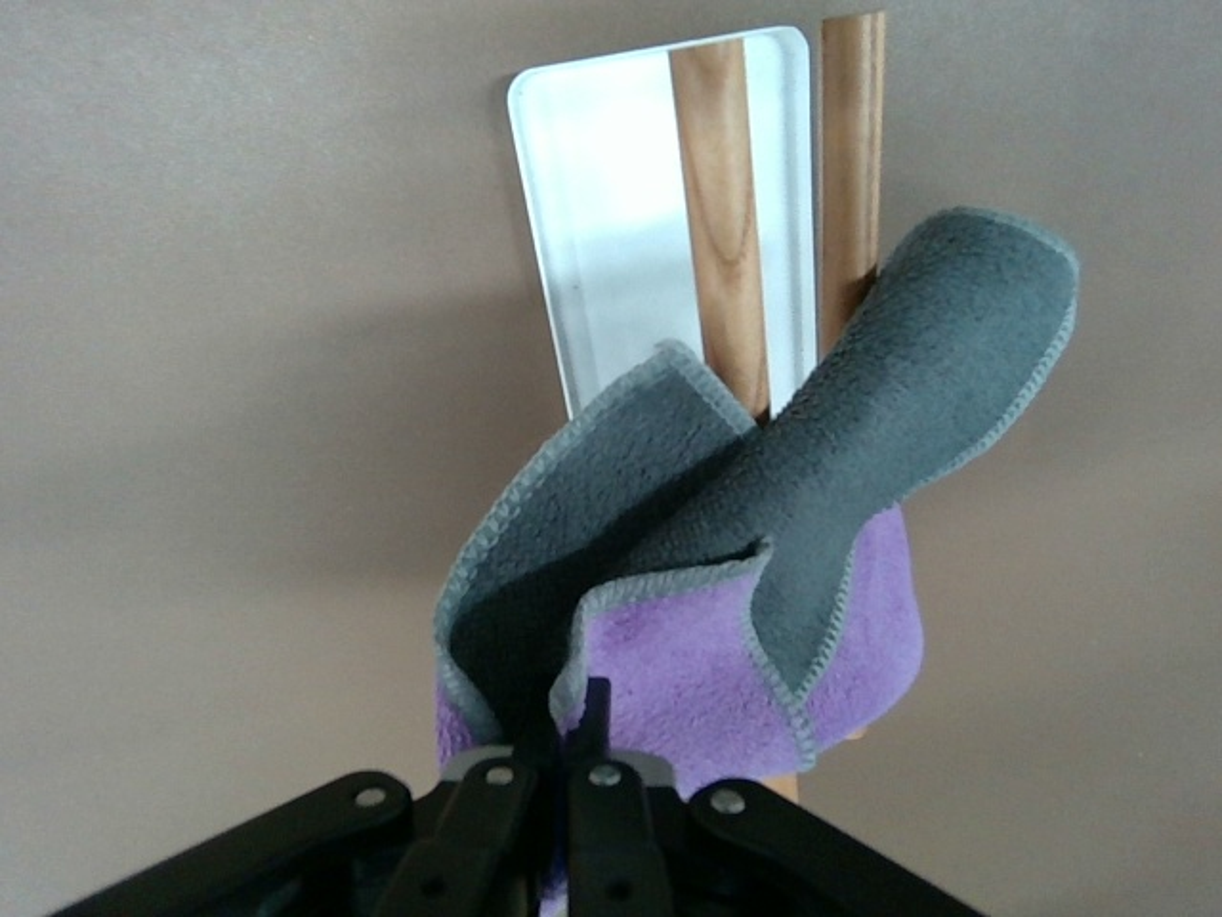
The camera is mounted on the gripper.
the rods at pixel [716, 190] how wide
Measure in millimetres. It measures about 14mm.
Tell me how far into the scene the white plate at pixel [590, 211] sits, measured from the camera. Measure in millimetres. Roughly 266mm from the viewpoint.
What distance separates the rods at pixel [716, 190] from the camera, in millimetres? The camera is 149mm from the rods at pixel [716, 190].
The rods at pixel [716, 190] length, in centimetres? I'd guess 7.0cm.
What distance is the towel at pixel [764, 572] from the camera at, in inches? The depth is 6.7in.
